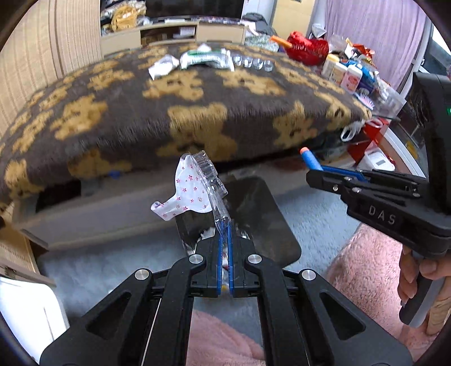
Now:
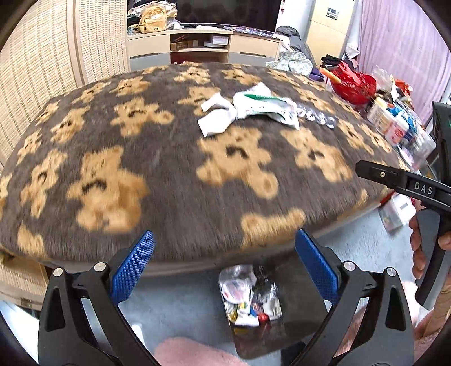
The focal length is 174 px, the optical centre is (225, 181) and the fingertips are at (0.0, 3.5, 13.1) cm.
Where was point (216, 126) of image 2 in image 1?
[161, 71]
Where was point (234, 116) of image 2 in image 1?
[177, 64]
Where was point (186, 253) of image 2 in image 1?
[126, 136]
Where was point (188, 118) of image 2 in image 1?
[144, 73]
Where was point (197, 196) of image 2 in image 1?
[140, 105]
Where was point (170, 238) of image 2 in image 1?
[116, 127]
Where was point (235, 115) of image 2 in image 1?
[177, 64]
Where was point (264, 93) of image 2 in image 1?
[204, 50]
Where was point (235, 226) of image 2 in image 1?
[163, 115]
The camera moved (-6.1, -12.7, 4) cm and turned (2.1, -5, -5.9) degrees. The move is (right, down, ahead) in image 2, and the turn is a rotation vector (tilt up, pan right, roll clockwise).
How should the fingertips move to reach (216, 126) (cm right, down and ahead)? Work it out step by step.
Match in image 1: (161, 71)
Lens distortion: too large to triangulate
Depth ≈ 23.9 cm
Right of the camera ≈ -1.4 cm
Down from the camera ≈ -7.8 cm
From the fingertips = (right, down, depth) - fingertips = (-1.4, -7.8, 23.9) - (0.0, 3.5, 13.1) = (-1.4, -11.3, 10.8) cm
Would closing now pinch that exact spot? no
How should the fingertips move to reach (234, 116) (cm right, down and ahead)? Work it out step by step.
Match in image 1: (177, 64)
Lens distortion: too large to triangulate
Depth ≈ 26.1 cm
Right of the camera ≈ 1.4 cm
Down from the camera ≈ -10.3 cm
From the fingertips = (right, down, depth) - fingertips = (1.4, -10.3, 26.1) - (0.0, 3.5, 13.1) = (1.4, -13.8, 13.0) cm
Would closing now pinch that exact spot? no
